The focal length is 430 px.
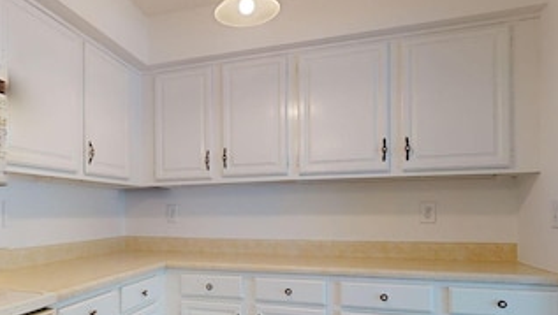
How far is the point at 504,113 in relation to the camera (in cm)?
254

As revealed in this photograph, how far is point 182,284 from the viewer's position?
2.31 meters

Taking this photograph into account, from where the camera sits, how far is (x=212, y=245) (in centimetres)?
290

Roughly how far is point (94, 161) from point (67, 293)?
97cm

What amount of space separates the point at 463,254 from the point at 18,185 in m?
2.47

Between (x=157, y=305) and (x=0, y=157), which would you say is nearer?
(x=0, y=157)

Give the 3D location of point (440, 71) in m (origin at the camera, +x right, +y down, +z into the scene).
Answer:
(0.80, -0.43, 2.60)

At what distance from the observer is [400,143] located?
2562 mm

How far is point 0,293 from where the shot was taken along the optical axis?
124cm

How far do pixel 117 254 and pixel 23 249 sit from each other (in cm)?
86

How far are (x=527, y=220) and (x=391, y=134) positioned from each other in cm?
82

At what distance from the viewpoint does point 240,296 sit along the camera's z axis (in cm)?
227

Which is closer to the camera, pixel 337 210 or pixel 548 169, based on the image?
pixel 548 169

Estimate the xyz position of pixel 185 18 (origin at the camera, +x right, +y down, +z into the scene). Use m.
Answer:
(-0.62, -0.87, 2.77)

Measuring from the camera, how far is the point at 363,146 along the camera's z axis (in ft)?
8.49

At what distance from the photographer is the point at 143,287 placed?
6.71ft

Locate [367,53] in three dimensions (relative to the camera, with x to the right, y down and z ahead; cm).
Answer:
(44, -55, 265)

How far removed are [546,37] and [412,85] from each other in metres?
0.58

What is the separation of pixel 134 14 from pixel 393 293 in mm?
2144

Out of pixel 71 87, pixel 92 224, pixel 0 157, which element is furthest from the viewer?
pixel 92 224

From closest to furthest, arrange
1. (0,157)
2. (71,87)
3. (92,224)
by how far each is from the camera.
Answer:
(0,157)
(71,87)
(92,224)

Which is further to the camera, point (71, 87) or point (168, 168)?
point (168, 168)

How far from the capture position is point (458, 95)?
2570 millimetres
